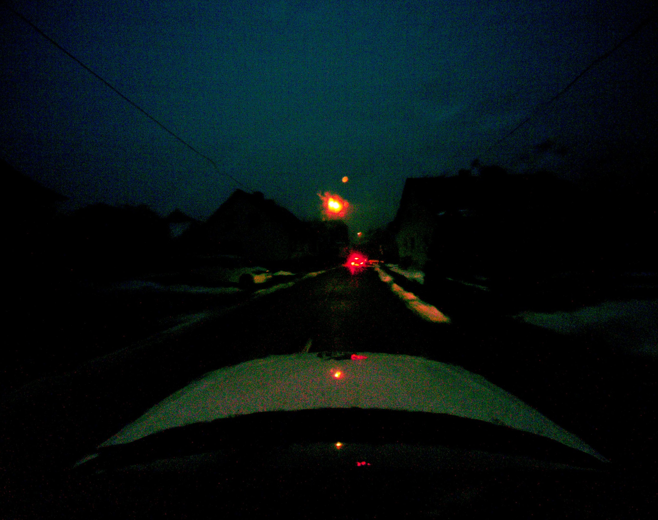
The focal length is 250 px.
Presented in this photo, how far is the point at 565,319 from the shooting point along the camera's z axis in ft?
16.2

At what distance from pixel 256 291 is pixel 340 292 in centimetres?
376

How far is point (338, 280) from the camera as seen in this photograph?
53.8 ft

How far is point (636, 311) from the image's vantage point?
5108mm

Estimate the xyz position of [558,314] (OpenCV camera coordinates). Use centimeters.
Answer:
(483, 119, 528)

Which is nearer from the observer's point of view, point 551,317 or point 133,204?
point 551,317

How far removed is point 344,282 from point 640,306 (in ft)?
36.4

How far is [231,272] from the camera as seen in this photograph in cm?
1329

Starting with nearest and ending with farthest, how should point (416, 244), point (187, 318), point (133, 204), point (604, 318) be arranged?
point (604, 318) < point (187, 318) < point (133, 204) < point (416, 244)

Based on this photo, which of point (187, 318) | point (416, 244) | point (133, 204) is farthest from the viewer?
point (416, 244)

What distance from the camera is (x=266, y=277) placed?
532 inches

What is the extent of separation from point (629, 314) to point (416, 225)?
62.9 ft

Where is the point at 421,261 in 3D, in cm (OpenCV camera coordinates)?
(810, 28, 2285)

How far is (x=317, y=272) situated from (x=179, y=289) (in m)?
13.8

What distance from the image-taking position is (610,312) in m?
5.10

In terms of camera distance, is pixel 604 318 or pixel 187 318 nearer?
pixel 604 318

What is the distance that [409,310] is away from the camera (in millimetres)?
7032

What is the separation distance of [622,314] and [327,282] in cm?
1202

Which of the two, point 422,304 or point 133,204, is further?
point 133,204

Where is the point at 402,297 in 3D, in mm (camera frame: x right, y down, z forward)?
(2457, 1382, 8760)

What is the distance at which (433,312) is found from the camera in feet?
19.9

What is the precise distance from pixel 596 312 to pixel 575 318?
67 cm

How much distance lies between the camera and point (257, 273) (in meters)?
13.1
